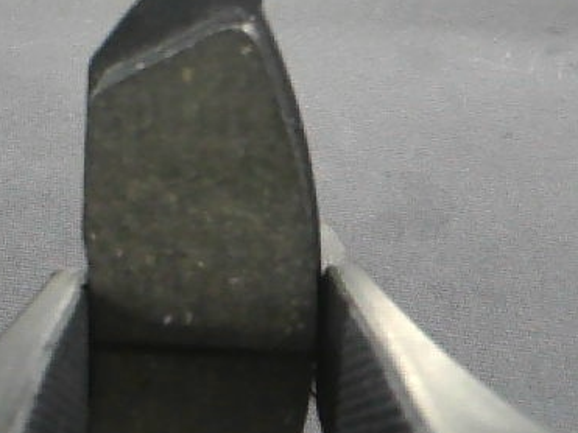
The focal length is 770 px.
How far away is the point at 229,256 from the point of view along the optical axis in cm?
13.3

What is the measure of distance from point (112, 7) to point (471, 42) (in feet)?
0.978

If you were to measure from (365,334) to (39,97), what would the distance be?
0.493 m

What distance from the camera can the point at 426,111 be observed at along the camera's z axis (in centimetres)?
55.2

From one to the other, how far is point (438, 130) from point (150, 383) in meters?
0.427

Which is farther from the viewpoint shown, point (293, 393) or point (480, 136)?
point (480, 136)

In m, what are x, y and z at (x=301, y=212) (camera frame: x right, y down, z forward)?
(0.002, -0.001, 0.132)

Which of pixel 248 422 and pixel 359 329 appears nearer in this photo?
pixel 359 329

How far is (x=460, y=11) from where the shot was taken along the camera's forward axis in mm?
654

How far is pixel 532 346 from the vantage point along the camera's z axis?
0.416 meters

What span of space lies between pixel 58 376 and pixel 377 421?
0.038m

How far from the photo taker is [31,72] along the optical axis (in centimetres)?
56.7

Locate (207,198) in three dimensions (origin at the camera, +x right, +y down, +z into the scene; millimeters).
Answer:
(-14, -3, 129)

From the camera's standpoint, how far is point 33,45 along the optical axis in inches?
23.36

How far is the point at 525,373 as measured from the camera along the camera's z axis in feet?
1.332

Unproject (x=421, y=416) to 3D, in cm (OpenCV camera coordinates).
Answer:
(1.3, 2.0, 8.3)

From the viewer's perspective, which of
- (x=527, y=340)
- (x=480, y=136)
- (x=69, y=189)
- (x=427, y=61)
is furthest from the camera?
(x=427, y=61)

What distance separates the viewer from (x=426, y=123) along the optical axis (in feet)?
1.779

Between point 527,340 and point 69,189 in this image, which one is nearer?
point 527,340

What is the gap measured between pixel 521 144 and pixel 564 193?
1.93 inches

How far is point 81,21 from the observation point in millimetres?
623

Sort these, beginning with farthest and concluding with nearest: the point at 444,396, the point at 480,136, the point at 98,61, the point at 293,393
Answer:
the point at 480,136 > the point at 293,393 > the point at 98,61 > the point at 444,396

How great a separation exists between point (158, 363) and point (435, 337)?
0.975 feet
